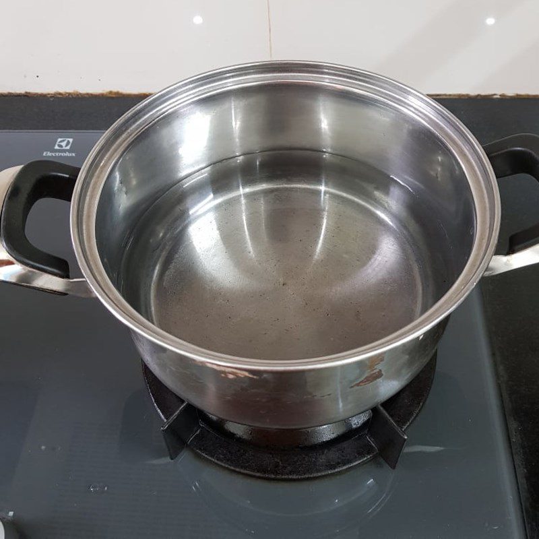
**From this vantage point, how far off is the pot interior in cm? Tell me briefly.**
64 cm from the camera.

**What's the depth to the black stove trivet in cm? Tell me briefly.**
It's about 52 cm away.

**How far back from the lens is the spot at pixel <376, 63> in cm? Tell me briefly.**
Depth: 71 cm.

